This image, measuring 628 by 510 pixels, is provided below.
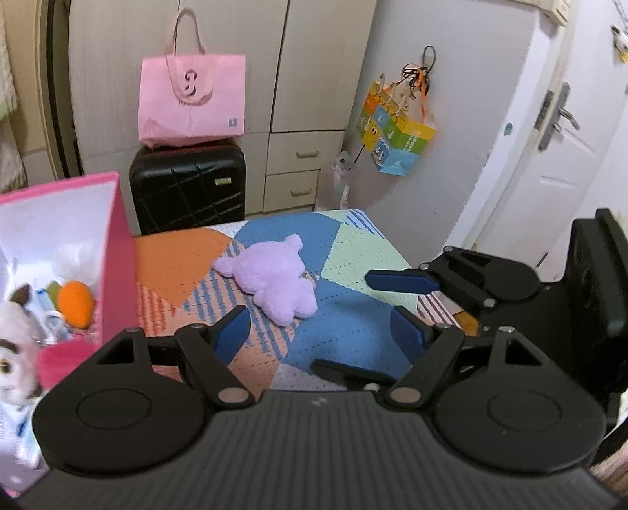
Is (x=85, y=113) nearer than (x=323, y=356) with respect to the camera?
No

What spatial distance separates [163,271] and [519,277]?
343mm

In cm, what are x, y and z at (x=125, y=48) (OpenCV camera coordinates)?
(-56.1, -56.6, 57.6)

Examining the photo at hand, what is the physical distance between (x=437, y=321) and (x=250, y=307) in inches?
8.60

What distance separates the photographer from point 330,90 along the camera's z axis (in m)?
1.026

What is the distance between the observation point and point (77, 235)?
0.252 meters

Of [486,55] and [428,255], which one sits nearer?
[486,55]

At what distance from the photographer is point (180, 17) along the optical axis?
59.7 cm

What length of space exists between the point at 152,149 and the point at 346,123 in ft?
2.563

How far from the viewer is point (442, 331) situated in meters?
0.099

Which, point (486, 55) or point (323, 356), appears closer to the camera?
point (323, 356)

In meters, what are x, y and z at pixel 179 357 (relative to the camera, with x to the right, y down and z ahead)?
(-0.045, 0.038, 0.084)

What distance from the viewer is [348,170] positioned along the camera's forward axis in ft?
4.018

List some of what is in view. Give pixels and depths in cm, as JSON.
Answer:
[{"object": "lilac plush toy", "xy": [271, 284], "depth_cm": 28.2}, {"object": "bed", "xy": [345, 334], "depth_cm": 29.0}]

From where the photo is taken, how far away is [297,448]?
4.2 centimetres

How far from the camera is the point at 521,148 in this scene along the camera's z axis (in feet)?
2.083

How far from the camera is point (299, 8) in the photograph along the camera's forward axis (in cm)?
74.1

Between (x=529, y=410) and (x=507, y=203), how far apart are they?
891mm
